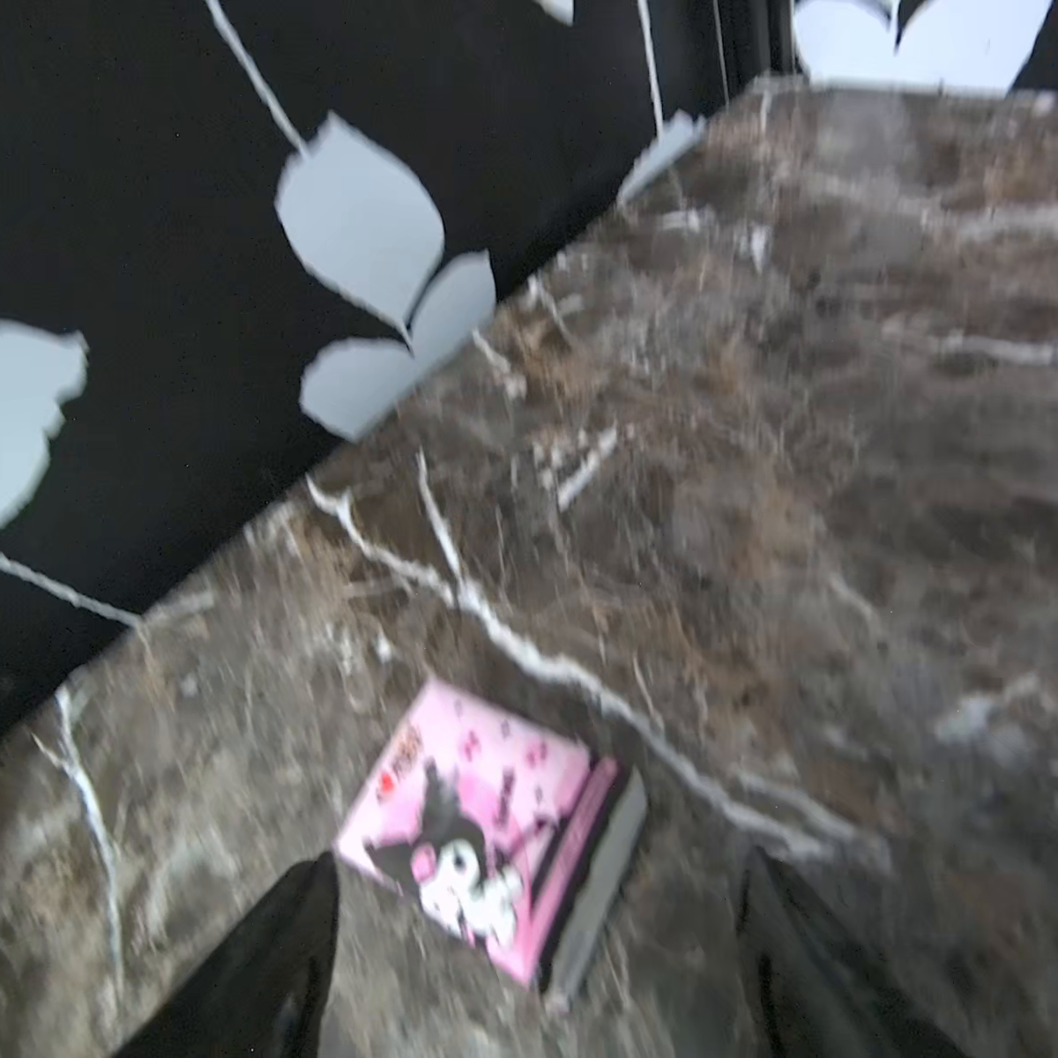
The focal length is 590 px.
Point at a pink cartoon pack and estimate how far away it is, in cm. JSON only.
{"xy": [495, 824], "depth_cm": 15.5}
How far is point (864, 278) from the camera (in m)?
0.24
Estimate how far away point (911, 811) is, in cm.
14.6
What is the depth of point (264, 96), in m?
0.27
